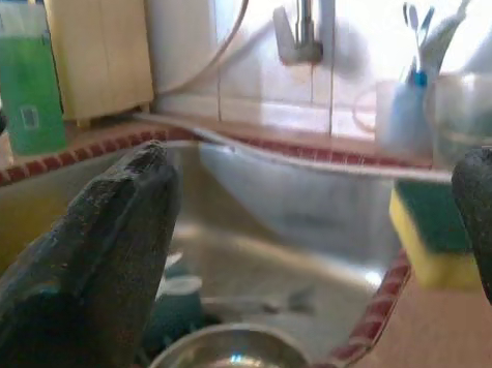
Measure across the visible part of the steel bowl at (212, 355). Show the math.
Physical size ~ 12.4 cm
Opposite edges: (157, 358), (302, 351)
Apparent size = sqrt((302 - 157)**2 + (358 - 351)**2) = 145 px
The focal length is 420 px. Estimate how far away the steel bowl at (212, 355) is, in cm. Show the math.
Depth = focal length * physical size / apparent size = 420 * 12.4 / 145 = 35.9 cm
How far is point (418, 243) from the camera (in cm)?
24.8
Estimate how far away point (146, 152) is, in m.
0.090
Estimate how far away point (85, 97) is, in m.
0.560
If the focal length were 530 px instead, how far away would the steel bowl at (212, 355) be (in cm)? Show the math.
Depth = focal length * physical size / apparent size = 530 * 12.4 / 145 = 45.3 cm
